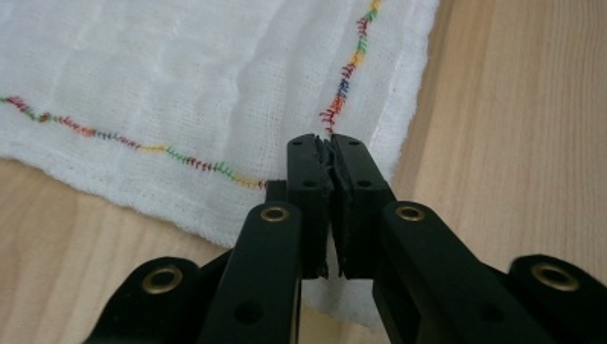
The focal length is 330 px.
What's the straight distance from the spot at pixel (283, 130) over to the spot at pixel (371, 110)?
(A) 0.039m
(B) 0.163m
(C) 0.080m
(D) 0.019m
A
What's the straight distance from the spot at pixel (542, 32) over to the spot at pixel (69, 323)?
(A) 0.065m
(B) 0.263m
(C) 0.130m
B
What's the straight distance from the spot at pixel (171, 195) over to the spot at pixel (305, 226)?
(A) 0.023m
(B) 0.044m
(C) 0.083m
C
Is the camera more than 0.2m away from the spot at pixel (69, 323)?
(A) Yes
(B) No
B
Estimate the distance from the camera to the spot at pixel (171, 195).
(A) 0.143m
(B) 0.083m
A
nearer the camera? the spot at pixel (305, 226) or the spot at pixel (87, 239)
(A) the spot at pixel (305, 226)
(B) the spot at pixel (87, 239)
A
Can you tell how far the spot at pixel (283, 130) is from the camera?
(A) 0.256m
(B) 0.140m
B
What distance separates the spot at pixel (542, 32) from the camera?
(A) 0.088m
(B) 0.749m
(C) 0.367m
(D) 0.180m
D
